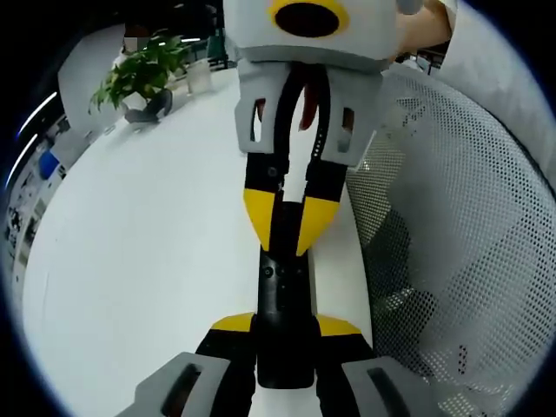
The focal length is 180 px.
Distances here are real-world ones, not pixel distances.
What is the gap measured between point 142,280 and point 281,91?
0.219 m

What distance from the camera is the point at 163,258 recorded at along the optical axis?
16.5 cm

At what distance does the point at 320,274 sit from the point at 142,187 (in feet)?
0.969

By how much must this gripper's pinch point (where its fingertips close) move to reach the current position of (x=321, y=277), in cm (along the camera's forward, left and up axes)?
(3.4, -3.3, 0.1)

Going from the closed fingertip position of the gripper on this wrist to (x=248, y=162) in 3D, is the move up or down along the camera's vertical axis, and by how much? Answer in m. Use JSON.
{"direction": "up", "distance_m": 0.091}

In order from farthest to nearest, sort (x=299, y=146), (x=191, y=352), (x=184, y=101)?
1. (x=184, y=101)
2. (x=299, y=146)
3. (x=191, y=352)

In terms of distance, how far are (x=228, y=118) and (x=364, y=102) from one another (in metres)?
0.344

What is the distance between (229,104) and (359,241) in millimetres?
449

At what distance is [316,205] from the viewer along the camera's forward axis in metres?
0.124

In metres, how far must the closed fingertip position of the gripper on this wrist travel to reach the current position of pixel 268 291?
0.026

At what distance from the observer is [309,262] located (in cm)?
16.8

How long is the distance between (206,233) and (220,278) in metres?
0.054

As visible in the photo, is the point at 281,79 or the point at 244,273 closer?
the point at 281,79

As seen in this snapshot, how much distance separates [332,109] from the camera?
8.9cm

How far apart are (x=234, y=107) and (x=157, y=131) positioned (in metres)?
0.211

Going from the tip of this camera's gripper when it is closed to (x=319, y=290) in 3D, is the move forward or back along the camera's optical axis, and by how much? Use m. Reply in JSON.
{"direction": "forward", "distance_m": 0.028}

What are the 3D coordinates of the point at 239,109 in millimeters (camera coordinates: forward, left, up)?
(95, 30, 70)

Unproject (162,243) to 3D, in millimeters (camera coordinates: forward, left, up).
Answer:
(175, 144, -24)

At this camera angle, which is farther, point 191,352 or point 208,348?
point 191,352

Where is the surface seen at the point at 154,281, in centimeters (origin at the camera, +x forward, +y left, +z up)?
(15.1, 14.1, -6.2)

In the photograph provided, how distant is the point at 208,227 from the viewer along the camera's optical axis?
0.187m

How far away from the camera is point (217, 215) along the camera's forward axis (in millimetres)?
196

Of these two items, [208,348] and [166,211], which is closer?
[208,348]

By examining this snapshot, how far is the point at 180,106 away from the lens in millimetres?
439

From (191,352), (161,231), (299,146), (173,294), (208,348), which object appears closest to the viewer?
(208,348)

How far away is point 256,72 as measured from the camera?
0.264 ft

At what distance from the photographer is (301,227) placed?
134mm
